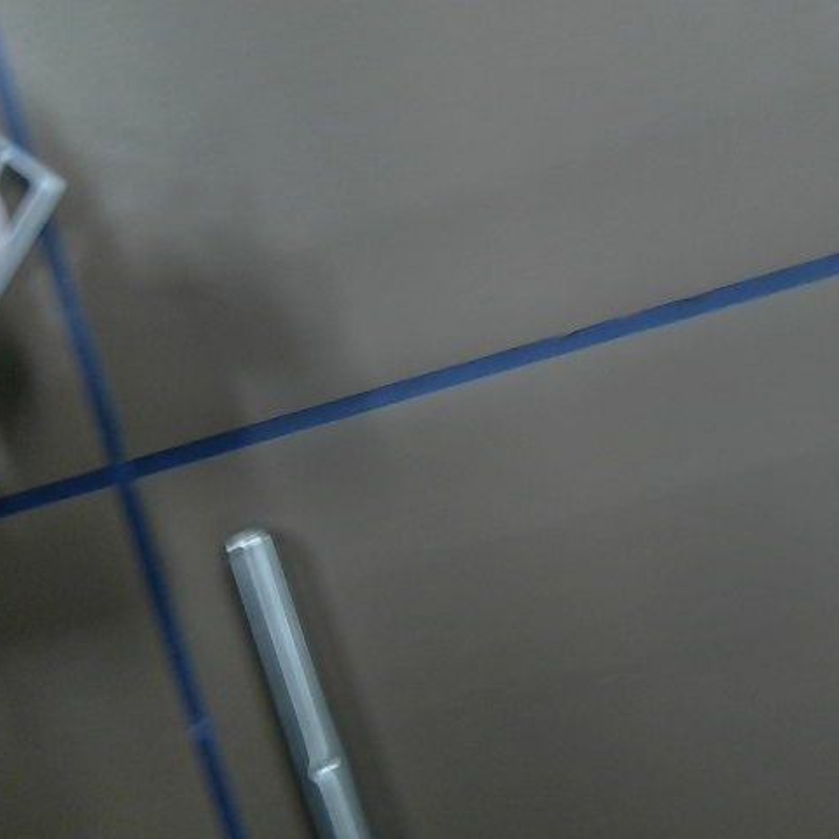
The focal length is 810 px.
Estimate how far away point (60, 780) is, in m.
0.41
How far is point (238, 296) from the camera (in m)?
0.40
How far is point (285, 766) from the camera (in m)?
0.40
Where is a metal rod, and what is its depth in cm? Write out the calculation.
Location: (318, 755)
Edges: (272, 695), (317, 680)
Apparent span = √((317 − 272)² + (695 − 680)²) = 47 px
Real span ≈ 2.2 cm
Depth = focal length × real span / apparent span = 810 × 2.2 / 47 = 37.9 cm
